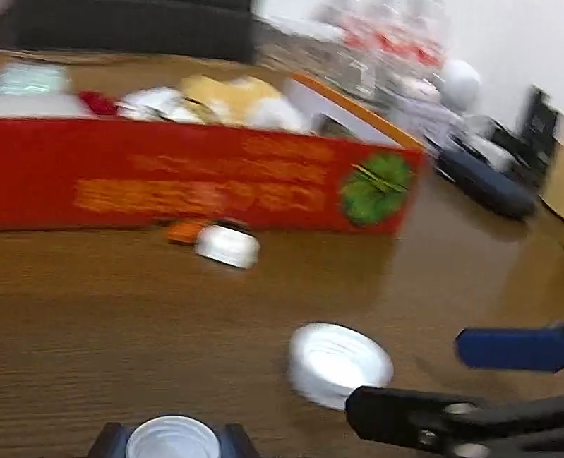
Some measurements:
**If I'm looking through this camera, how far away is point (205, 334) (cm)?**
That's 23 centimetres.

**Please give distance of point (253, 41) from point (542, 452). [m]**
0.52 metres or so.

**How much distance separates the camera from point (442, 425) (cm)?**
Around 14 centimetres.

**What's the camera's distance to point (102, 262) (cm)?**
About 26 centimetres from the camera.

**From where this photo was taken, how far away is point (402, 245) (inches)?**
Roughly 15 inches from the viewpoint.

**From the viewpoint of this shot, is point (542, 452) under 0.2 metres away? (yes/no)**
yes

